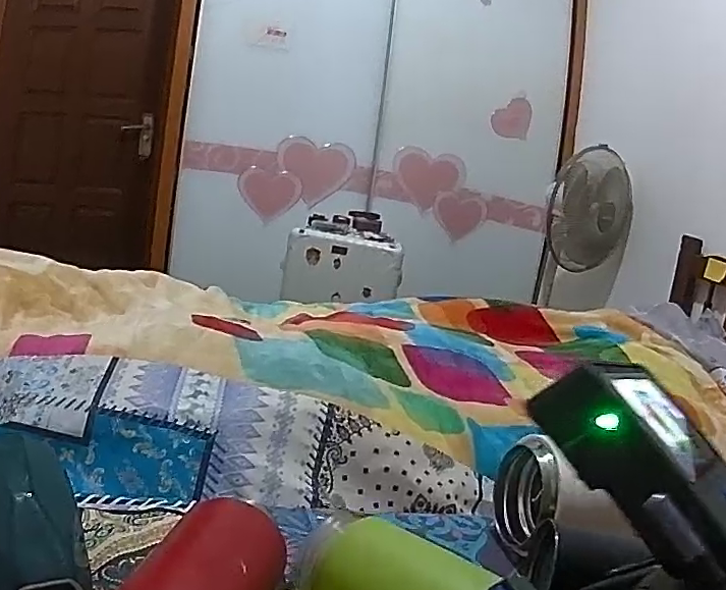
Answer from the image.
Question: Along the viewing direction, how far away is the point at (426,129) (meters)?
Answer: approximately 2.321 meters

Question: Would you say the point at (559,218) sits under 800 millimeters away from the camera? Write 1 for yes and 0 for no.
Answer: 0

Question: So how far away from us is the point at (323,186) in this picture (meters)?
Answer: approximately 2.266 meters

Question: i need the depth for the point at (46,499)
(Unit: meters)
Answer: approximately 0.256 meters

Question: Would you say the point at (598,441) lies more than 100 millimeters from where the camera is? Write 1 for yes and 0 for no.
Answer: 1

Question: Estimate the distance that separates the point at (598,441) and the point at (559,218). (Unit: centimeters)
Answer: approximately 183.0 centimeters

